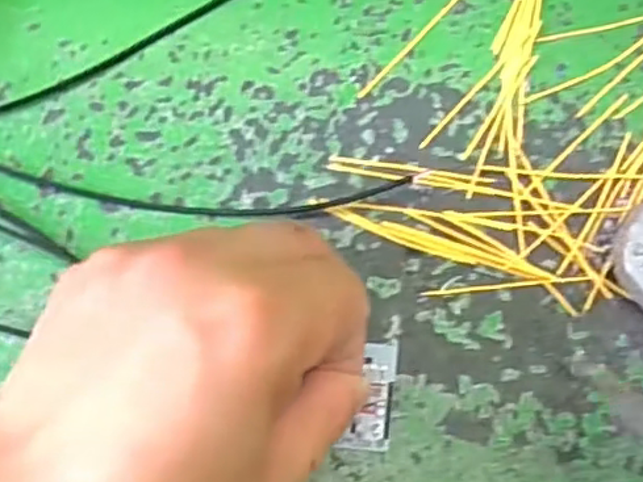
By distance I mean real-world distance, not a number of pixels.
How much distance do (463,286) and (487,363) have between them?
0.025 meters

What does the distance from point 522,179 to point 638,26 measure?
68 millimetres

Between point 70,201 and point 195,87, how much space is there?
5.2 centimetres

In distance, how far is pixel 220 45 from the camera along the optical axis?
24.0 cm

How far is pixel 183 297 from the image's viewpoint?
164 millimetres

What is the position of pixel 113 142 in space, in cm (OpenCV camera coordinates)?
(-6.4, -3.0, 23.4)

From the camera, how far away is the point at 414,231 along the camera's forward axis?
0.240 metres

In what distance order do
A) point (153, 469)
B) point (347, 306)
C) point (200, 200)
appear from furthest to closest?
point (200, 200)
point (347, 306)
point (153, 469)

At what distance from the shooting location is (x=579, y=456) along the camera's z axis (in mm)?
237

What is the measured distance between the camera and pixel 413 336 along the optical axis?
23.9 centimetres

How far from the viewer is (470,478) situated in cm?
23.4

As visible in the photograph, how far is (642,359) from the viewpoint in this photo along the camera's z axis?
0.793ft

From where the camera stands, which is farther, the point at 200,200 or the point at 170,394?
the point at 200,200

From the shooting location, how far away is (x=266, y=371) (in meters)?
0.163

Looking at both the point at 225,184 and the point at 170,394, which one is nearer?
the point at 170,394

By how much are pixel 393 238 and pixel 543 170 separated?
5.4 cm

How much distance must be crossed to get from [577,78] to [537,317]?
8.0 cm

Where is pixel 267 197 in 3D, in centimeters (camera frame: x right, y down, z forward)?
(-1.7, -1.4, 23.7)

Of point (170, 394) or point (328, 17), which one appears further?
point (328, 17)

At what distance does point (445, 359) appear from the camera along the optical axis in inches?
9.37

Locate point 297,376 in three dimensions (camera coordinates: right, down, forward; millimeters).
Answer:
(-5, 31, 172)

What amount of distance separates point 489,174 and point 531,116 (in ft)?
0.081

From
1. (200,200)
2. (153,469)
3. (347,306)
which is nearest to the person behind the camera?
(153,469)
